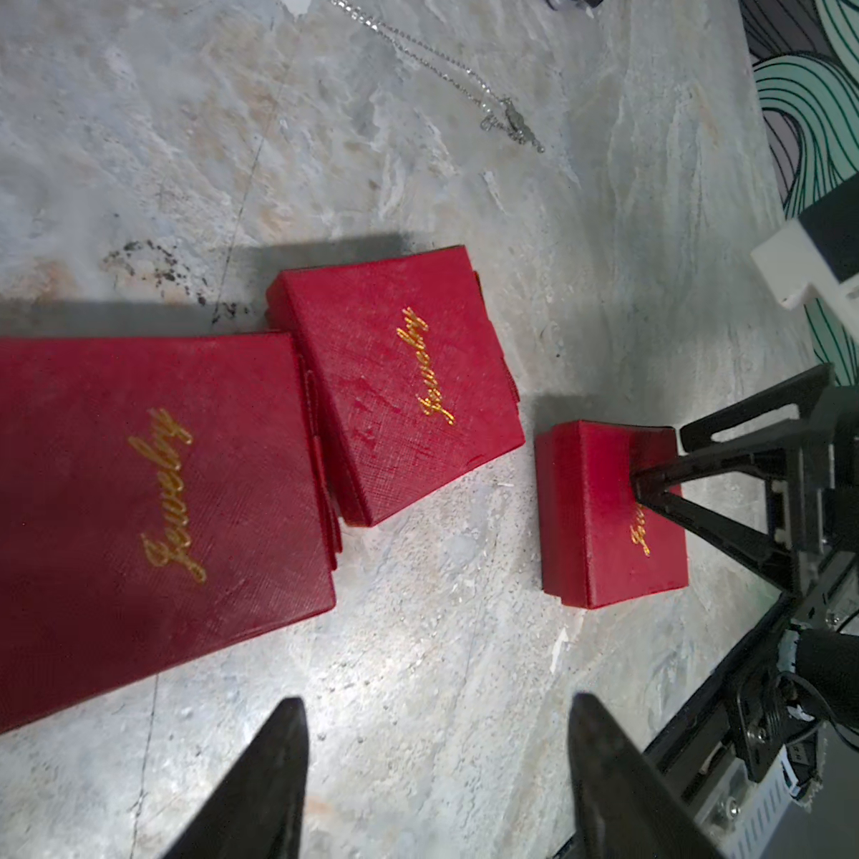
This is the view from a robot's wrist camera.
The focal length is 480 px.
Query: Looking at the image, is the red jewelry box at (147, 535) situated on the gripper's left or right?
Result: left
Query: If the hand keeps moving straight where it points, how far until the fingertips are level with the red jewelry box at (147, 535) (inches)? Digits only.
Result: 1.6
